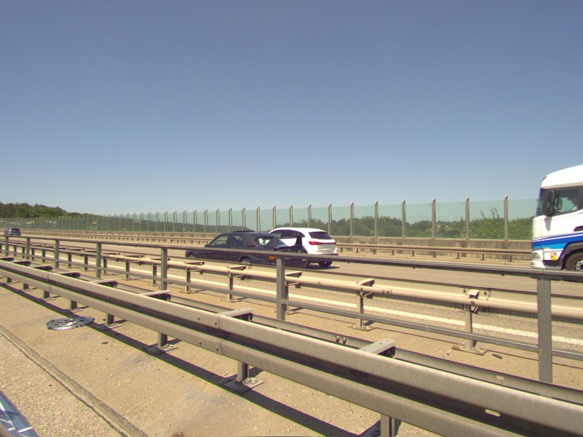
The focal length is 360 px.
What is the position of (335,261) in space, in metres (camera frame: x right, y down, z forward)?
(1.01, 0.97, 8.43)

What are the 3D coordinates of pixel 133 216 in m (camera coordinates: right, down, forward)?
(-21.51, -0.32, 48.89)

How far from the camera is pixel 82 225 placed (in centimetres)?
6064

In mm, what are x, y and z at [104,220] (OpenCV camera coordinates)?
(-28617, 335, 55050)

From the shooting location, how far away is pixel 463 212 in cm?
2224

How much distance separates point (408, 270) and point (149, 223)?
44287 mm

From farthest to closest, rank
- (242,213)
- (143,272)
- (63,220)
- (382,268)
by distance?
(63,220) > (242,213) > (143,272) > (382,268)

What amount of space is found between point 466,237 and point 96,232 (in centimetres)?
5384

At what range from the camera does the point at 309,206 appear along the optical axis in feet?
98.0

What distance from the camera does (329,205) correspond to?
2848 cm

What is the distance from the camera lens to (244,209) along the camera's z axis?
3499 centimetres

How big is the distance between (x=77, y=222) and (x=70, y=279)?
6167cm

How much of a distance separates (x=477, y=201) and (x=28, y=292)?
22076 mm

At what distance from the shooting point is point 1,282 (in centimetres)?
838

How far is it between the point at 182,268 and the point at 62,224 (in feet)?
235

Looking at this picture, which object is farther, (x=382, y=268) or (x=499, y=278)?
(x=499, y=278)

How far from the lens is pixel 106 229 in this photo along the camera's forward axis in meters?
54.0

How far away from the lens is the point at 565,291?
29.4 feet

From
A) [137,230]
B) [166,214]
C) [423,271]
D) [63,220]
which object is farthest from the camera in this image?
[63,220]

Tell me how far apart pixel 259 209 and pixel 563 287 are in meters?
26.1

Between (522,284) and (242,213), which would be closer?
(522,284)

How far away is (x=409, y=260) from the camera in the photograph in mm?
7395

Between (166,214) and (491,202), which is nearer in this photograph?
(491,202)
